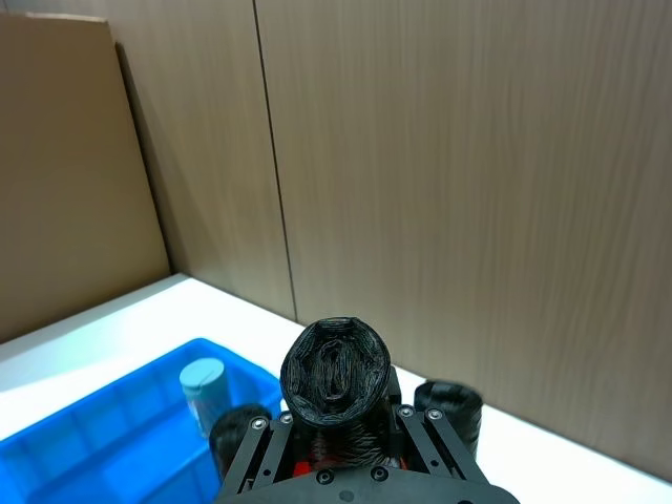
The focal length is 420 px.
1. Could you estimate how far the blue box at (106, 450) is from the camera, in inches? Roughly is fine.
18
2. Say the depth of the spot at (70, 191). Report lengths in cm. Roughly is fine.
76
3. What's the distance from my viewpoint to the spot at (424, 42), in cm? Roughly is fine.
40
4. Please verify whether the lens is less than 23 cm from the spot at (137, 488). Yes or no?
No
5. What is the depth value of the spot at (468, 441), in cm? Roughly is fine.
27
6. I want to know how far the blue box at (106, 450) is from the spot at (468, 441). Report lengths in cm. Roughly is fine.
42
